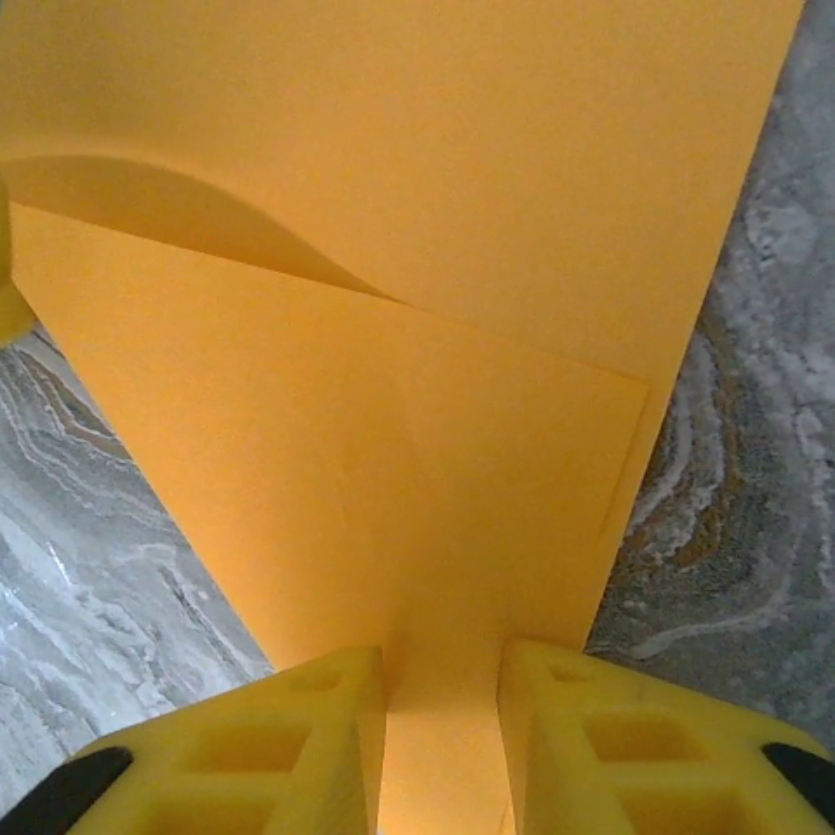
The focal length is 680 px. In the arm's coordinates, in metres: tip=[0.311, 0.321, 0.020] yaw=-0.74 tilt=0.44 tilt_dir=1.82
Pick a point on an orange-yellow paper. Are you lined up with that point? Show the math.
Orange-yellow paper: at (406, 479)
Going straight down, the gripper lands at: (451, 670)
Offset right in the picture ≈ -0.005 m
Offset up in the picture ≈ 0.028 m
Picture right, in the arm's axes = (cos(yaw), sin(yaw)) = (cos(-0.74), sin(-0.74)) = (0.738, -0.674)
Picture up, in the arm's axes = (-sin(yaw), cos(yaw)) = (0.674, 0.738)
Move = offset right * picture right + offset up * picture up = -0.005 * (0.738, -0.674) + 0.028 * (0.674, 0.738) = (0.015, 0.024) m
New position = tip + move = (0.311, 0.321) + (0.015, 0.024) = (0.326, 0.345) m
Distance to move = sqrt(0.015^2 + 0.024^2) = 0.028 m
Lined up (within 0.02 m)? 0.028 >= 0.02, so no
